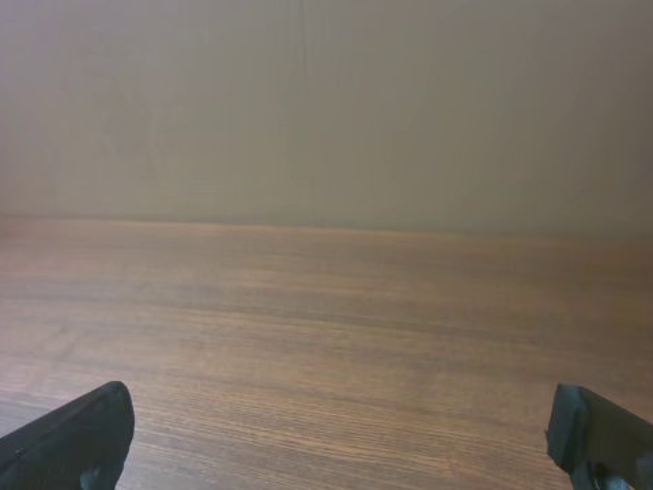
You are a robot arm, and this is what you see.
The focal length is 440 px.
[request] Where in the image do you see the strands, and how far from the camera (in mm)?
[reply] I don't see the strands anywhere in the frame.
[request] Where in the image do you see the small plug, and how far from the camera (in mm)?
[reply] I can't answer that: there isn't a small plug in the photo.
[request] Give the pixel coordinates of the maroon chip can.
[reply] I can't tell, because I don't see any maroon chip can.
